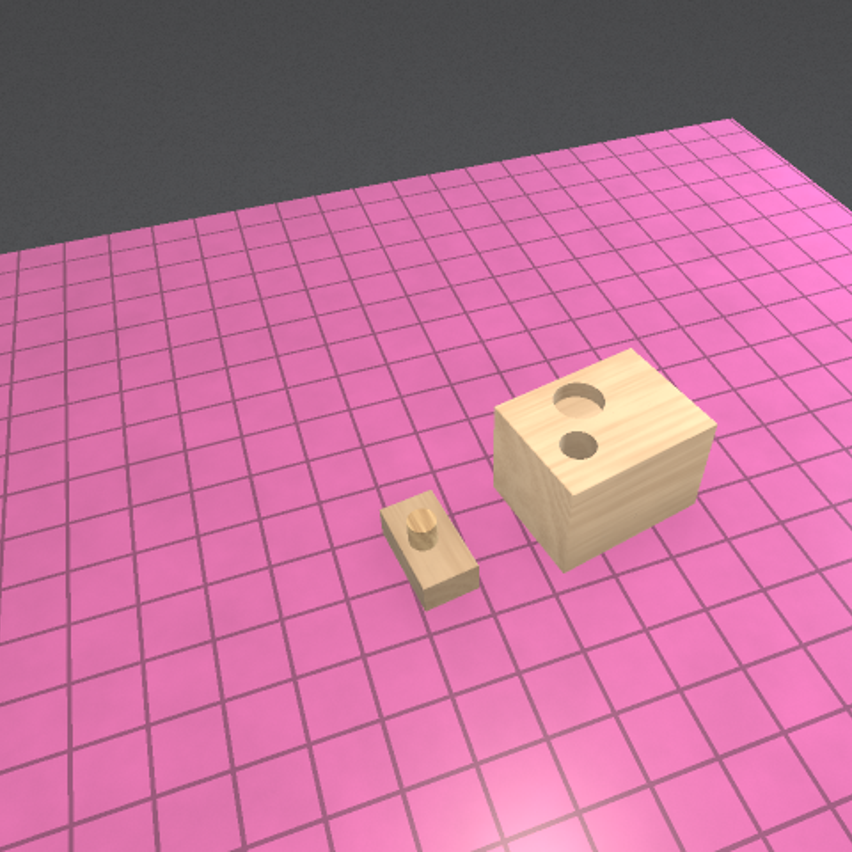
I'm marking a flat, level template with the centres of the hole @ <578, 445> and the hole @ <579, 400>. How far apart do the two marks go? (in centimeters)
Roughly 3.7 cm
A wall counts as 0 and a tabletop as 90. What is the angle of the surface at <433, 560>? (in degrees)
Roughly 89 degrees
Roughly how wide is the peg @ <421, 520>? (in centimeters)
Roughly 1.8 cm
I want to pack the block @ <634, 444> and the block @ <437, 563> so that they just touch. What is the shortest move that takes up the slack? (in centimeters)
Roughly 4.5 cm
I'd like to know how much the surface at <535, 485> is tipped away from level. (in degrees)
Roughly 90 degrees
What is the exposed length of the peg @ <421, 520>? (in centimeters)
Roughly 1.8 cm
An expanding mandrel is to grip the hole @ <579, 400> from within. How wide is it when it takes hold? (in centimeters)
Roughly 3.1 cm
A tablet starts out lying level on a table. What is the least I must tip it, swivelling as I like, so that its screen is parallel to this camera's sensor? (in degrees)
Roughly 44 degrees
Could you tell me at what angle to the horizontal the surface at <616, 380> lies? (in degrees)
Roughly 0 degrees
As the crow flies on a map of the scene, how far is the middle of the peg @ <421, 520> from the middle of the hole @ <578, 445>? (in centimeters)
Roughly 9.4 cm
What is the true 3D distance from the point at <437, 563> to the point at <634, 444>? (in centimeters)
Roughly 13.2 cm
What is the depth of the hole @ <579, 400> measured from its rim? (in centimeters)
Roughly 1.2 cm
